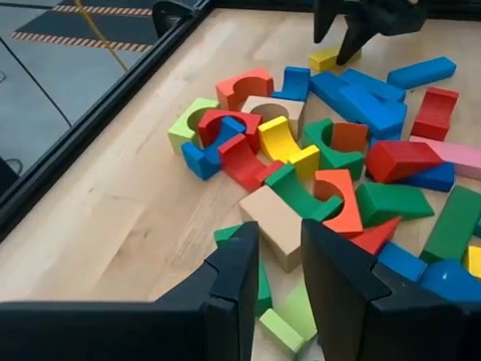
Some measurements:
(1) Would nudging the green block at 445,246 a little to the right in the camera's view make the gap between the green block at 445,246 and the gripper smaller or larger?
Solution: larger
(2) If the green block at 445,246 were knocked directly away from the plain wooden block at 265,210, would it slide toward the right or left edge of the picture?
Solution: right
